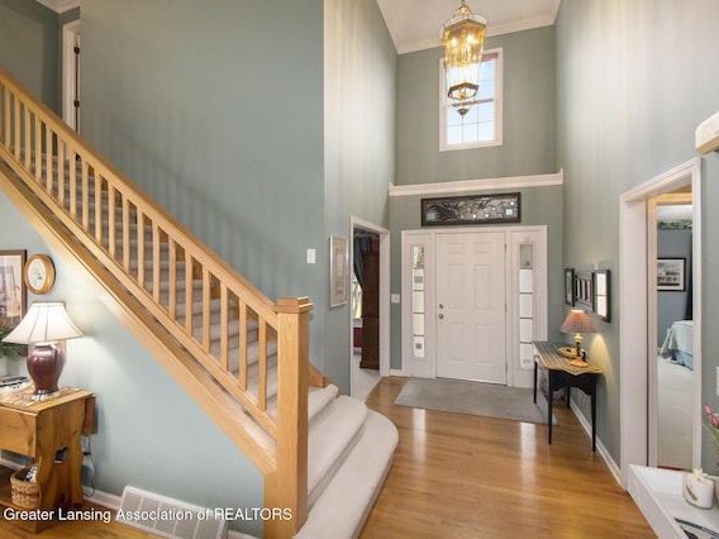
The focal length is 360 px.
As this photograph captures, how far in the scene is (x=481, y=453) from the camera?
10.3 ft

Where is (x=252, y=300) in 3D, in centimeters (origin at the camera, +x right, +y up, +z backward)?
(-60, -18, -206)

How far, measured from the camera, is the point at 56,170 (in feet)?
12.2

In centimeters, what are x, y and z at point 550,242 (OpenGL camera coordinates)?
(257, 37, -477)

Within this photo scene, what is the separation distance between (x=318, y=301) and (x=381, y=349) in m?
2.35

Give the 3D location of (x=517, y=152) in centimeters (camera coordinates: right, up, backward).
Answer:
(230, 170, -518)

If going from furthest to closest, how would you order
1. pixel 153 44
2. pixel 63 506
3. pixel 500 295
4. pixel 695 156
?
pixel 500 295 → pixel 153 44 → pixel 63 506 → pixel 695 156

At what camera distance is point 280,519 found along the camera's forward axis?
1931 millimetres

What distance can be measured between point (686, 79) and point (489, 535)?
9.17 feet

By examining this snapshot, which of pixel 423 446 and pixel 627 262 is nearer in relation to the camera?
pixel 627 262

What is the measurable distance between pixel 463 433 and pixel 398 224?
9.91 feet

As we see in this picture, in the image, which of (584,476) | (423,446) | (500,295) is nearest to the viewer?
(584,476)

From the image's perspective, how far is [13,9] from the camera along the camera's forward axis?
4.59 meters

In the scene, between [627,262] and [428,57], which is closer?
[627,262]

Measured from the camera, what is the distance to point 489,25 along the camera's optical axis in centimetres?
528

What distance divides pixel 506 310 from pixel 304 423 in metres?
3.76

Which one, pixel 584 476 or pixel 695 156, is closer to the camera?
pixel 695 156

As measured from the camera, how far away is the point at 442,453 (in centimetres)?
315

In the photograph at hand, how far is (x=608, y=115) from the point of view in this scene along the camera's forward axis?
2.90m

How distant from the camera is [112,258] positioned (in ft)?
8.12

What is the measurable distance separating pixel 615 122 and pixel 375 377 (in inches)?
163

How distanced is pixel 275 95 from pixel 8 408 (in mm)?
3133

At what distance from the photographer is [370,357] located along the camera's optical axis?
5.81 meters
